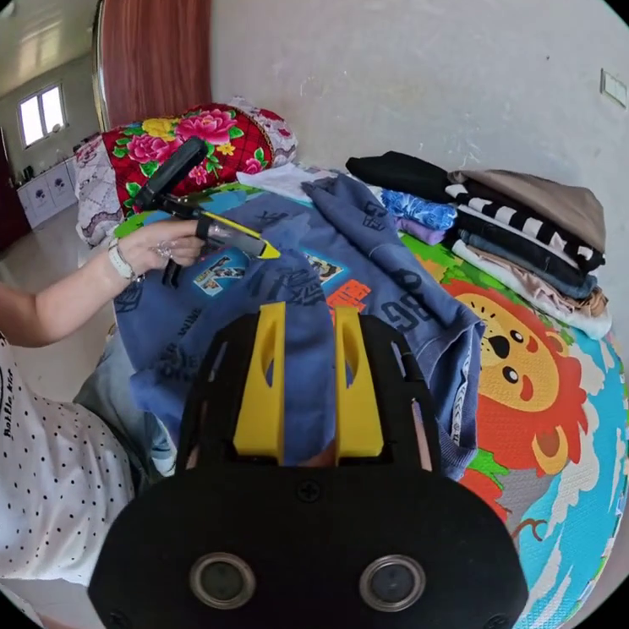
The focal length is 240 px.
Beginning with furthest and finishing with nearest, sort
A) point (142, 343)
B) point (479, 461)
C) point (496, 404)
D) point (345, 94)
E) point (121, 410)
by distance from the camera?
point (345, 94) → point (121, 410) → point (142, 343) → point (496, 404) → point (479, 461)

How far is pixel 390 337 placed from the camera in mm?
96

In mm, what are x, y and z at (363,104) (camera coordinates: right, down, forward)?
(191, -797, 686)

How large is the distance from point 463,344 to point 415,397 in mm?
274

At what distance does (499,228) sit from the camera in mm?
403

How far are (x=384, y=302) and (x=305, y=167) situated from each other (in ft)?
2.972

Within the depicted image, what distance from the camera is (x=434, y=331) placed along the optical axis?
324 mm

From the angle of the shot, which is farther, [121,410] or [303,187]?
[303,187]

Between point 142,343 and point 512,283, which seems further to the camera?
point 512,283

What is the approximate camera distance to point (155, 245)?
0.258 m

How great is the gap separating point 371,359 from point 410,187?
1.920 ft

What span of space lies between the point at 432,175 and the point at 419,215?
0.150 m

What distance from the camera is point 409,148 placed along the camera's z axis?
2.303ft

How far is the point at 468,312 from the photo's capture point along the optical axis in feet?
1.014

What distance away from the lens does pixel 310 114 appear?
83.6 cm

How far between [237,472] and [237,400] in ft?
0.083

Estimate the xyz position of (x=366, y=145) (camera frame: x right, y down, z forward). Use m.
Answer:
(0.212, -0.670, 0.798)

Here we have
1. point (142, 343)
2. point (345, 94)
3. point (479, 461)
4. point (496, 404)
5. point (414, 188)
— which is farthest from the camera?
point (345, 94)

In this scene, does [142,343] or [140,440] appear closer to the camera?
[142,343]

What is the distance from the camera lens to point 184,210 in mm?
249

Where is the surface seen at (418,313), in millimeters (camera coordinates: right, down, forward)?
(162, -2, 353)

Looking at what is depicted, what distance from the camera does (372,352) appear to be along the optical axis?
8.9cm

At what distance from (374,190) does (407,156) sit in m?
0.247
